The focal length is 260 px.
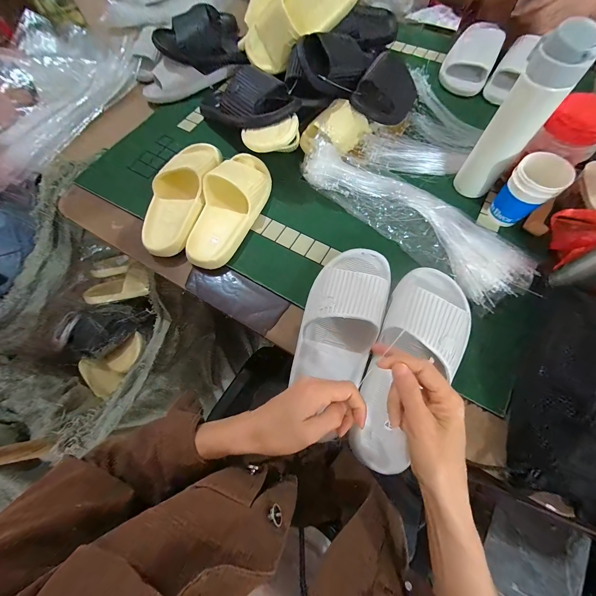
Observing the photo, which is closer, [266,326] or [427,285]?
[427,285]

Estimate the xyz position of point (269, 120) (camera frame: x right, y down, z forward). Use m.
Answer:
(-0.053, -0.332, 0.488)

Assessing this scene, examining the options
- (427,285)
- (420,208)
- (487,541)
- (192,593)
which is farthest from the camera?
(487,541)

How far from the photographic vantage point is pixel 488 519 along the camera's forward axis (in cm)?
84.9

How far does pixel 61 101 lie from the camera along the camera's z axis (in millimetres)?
609

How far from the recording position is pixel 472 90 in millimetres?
622

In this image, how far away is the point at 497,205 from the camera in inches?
17.85

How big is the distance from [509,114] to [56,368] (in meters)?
1.13

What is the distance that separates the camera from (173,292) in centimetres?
62.4

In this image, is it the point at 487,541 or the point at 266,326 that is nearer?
the point at 266,326

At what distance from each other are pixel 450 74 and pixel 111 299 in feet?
3.42

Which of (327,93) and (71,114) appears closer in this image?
(327,93)

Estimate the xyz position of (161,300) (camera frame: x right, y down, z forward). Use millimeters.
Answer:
(-325, 7, 619)

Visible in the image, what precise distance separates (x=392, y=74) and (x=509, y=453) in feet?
2.19

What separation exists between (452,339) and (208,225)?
1.378ft

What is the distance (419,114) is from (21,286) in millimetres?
1034

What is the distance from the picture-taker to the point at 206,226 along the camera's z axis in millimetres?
460

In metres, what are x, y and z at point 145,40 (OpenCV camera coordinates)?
(-0.411, -0.695, 0.703)

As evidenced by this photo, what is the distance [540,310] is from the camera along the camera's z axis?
14.88 inches

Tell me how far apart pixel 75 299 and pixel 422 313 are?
0.96 m

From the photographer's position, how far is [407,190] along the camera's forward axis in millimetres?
472

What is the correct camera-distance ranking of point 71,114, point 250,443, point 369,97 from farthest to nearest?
point 71,114 → point 369,97 → point 250,443

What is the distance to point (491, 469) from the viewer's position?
13.00 inches
